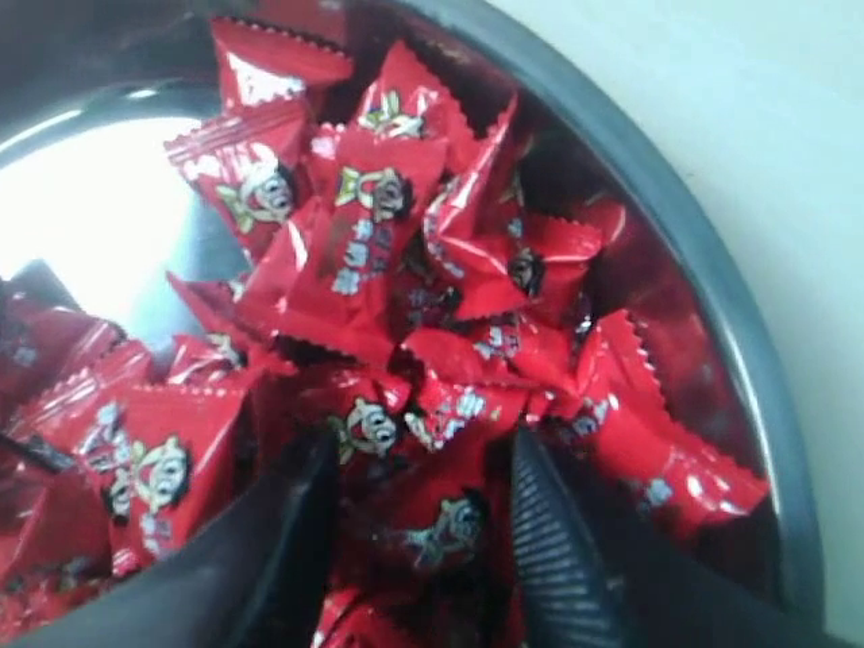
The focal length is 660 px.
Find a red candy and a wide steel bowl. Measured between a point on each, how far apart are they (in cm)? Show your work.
Red candy: at (240, 158), depth ≈ 13.3 cm
Wide steel bowl: at (95, 203), depth ≈ 15.6 cm
Offset in the image plane ≈ 4.1 cm
Depth offset = 15.6 − 13.3 = 2.3 cm
Total distance = √(offset in the image plane² + depth offset²) = √(4.1² + 2.3²) = 4.7 cm
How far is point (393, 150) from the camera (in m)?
0.13
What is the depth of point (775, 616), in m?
0.07
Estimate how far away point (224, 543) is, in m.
0.08
